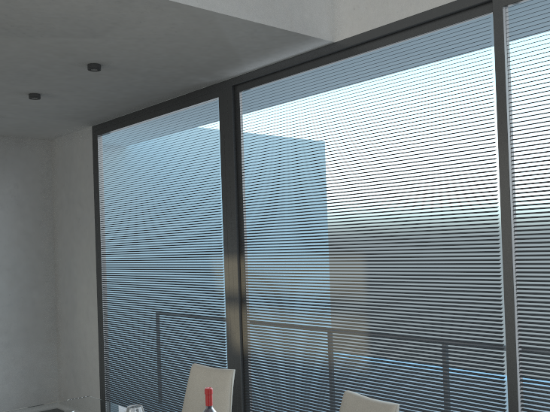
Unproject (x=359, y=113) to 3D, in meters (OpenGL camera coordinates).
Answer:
(0.46, 0.51, -3.72)

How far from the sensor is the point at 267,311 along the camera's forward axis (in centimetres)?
421

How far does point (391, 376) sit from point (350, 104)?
4.94ft

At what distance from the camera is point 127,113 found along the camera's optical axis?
5.57 metres

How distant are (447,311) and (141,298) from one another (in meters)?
2.87

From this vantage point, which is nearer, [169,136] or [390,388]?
[390,388]

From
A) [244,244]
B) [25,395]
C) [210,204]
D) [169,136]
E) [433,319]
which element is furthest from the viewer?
[25,395]

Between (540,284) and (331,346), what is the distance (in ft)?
4.34

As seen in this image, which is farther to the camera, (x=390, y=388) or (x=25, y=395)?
(x=25, y=395)

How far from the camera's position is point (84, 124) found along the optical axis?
5.95 metres

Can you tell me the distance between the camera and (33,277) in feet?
21.3

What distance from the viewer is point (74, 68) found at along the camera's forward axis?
4.14 meters

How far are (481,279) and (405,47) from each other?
125cm

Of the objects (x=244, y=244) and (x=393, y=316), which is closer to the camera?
(x=393, y=316)

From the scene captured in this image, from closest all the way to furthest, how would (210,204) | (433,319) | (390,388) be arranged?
(433,319)
(390,388)
(210,204)

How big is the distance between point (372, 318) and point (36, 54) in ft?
7.91

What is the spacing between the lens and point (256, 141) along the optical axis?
14.2 feet

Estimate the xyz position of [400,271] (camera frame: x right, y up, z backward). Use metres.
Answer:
(0.65, -0.34, -3.45)

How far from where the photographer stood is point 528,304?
293 cm

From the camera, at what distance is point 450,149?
10.7ft

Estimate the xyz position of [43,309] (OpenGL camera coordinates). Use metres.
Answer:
(-2.30, -1.02, -6.54)

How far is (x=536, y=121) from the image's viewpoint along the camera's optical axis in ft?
9.60

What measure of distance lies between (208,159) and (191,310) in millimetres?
1120
